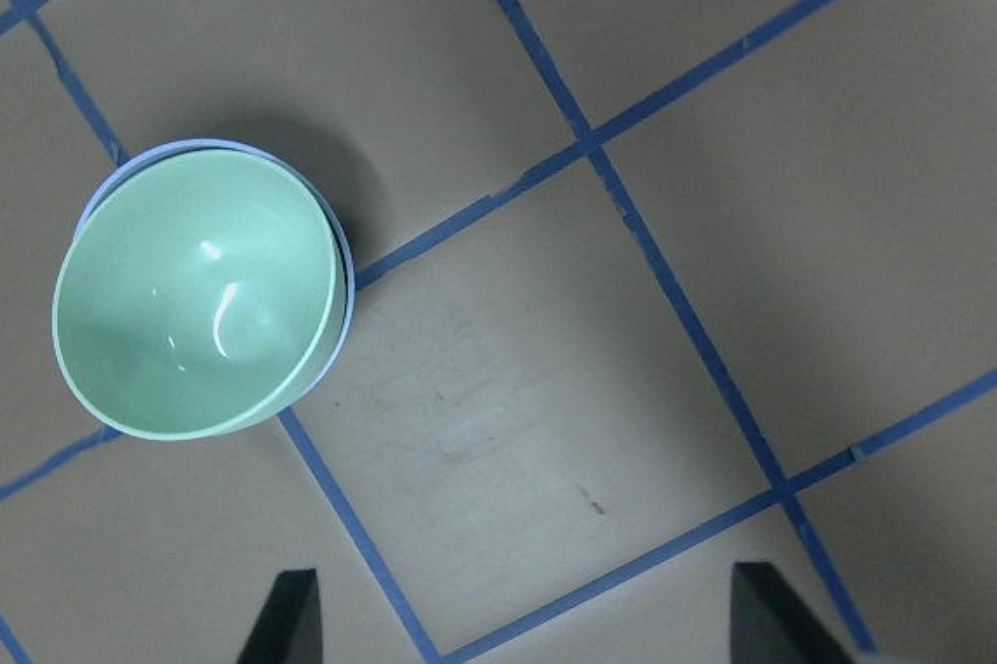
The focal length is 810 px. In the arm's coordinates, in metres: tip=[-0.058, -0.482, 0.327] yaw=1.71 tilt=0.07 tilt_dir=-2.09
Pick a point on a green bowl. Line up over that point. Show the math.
Green bowl: at (200, 299)
Where the gripper would land: (514, 364)
Gap right in the image: about -0.184 m
Gap up in the image: about 0.044 m
Image right, in the arm's axes = (cos(yaw), sin(yaw)) = (cos(1.71), sin(1.71)) = (-0.139, 0.990)
Image up, in the arm's axes = (-sin(yaw), cos(yaw)) = (-0.990, -0.139)
Move = gap right * image right + gap up * image up = -0.184 * (-0.139, 0.990) + 0.044 * (-0.990, -0.139) = (-0.018, -0.188) m
New position = tip + move = (-0.058, -0.482) + (-0.018, -0.188) = (-0.076, -0.670) m
Length of the move = sqrt((-0.018)^2 + (-0.188)^2) = 0.189 m
Lined up to begin with (within 0.02 m)? 0.189 >= 0.02, so no
